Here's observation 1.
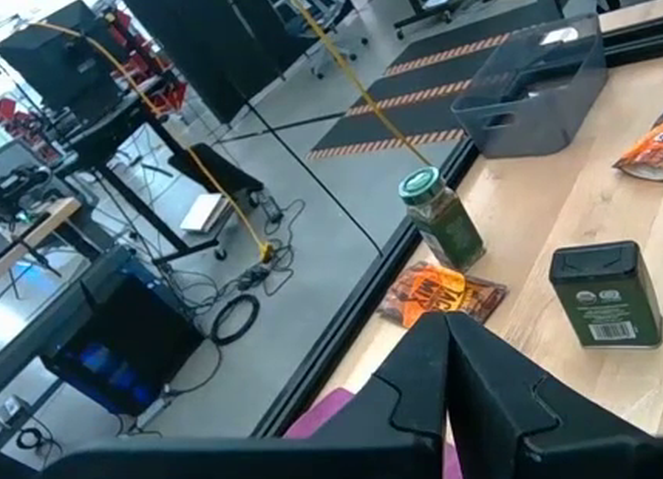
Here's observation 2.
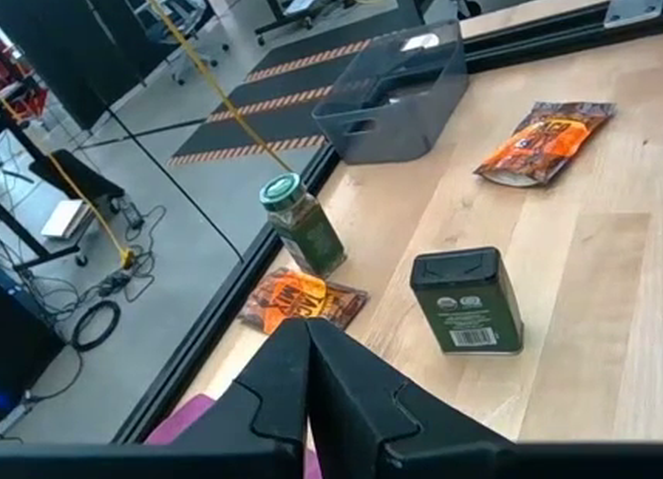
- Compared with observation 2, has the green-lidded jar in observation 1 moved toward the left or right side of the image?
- right
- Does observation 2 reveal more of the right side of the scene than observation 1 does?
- yes
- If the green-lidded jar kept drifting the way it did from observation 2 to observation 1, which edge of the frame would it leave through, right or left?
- right
